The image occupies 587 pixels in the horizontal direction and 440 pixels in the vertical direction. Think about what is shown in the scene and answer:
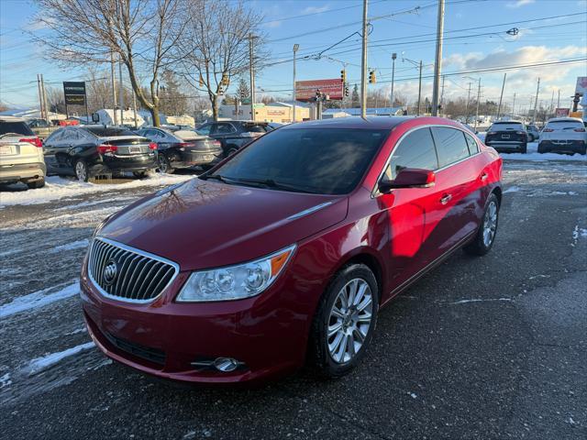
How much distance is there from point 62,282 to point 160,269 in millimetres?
2590

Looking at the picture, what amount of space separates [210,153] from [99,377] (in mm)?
11197

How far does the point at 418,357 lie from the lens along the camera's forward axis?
2.99 m

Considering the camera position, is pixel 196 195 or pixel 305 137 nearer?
pixel 196 195

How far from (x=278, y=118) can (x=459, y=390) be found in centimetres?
6986

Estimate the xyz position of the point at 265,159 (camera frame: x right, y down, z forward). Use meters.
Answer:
(-0.25, -0.54, 3.79)

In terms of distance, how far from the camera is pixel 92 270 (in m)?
2.70

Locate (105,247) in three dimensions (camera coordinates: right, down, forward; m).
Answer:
(-1.16, 0.17, 2.64)

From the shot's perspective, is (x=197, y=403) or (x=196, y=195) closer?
(x=197, y=403)

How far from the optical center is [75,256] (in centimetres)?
509

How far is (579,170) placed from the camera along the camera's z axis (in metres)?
13.9

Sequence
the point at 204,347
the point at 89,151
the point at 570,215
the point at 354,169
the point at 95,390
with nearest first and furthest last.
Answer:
the point at 204,347 < the point at 95,390 < the point at 354,169 < the point at 570,215 < the point at 89,151

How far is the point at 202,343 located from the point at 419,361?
159 centimetres

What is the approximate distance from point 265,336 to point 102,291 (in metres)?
1.02

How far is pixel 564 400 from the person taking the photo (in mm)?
2553

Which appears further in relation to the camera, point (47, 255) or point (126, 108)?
point (126, 108)

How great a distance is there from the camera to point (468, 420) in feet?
7.80

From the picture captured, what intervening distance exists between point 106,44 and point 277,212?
18528mm

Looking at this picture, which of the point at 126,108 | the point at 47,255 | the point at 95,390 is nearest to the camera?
the point at 95,390

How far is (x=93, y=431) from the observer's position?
230 centimetres

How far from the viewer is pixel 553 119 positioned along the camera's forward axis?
18672 mm

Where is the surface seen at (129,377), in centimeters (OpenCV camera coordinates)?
(-106, 102, 277)

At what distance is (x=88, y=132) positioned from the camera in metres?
11.3
